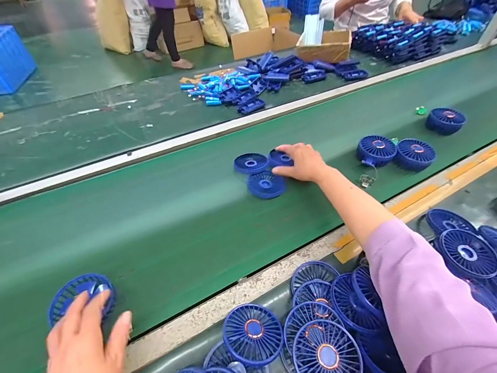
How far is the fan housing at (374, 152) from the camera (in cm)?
63.5
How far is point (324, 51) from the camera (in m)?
0.954
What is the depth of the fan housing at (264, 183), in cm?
59.7
